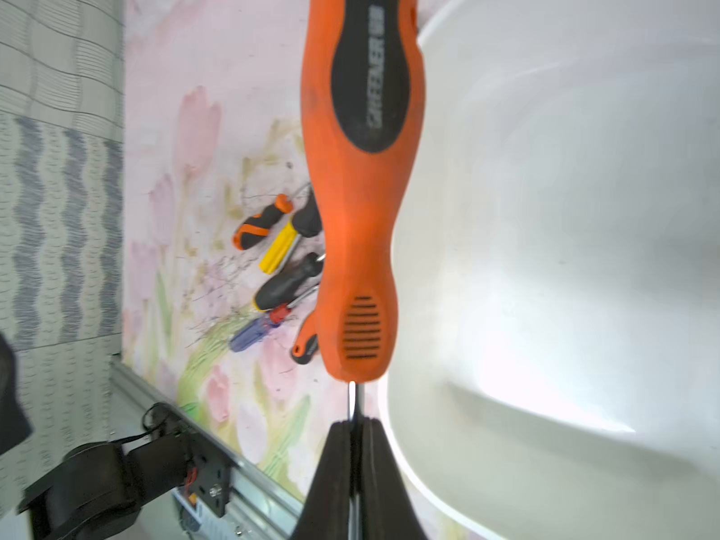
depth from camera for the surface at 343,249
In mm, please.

75 millimeters

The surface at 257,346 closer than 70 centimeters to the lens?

Yes

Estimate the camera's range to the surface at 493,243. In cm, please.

19.9 centimeters

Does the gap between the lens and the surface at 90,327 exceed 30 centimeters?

Yes

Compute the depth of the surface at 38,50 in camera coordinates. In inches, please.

18.2 inches

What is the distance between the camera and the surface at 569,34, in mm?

160 millimeters

